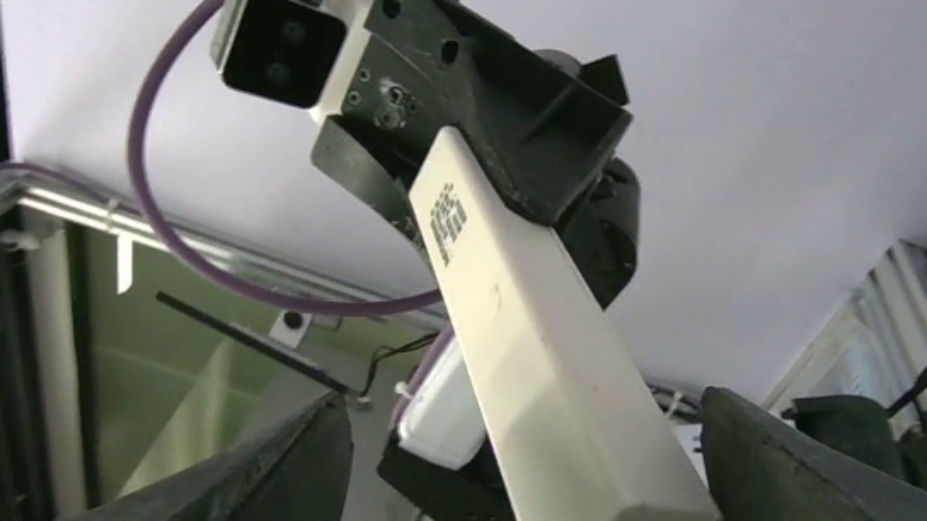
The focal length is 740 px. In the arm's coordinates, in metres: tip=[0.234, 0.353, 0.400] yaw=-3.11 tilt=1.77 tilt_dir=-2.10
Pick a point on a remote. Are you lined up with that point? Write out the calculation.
Remote: at (551, 385)
Going straight down, the gripper lands at: (526, 398)
Gap right in the image ≈ 0.006 m
Gap up in the image ≈ -0.004 m
Image right, in the arm's axes = (cos(yaw), sin(yaw)) = (cos(-3.11), sin(-3.11)) = (-1.000, -0.032)
Image up, in the arm's axes = (-sin(yaw), cos(yaw)) = (0.032, -1.000)
Move = gap right × image right + gap up × image up = 0.006 × (-1.000, -0.032) + (-0.004) × (0.032, -1.000) = (-0.006, 0.004) m
New position = tip + move = (0.234, 0.353) + (-0.006, 0.004) = (0.228, 0.357) m
Distance to move = √((-0.006)² + 0.004²) = 0.007 m
Lined up (within 0.02 m)? 0.007 < 0.02, so yes
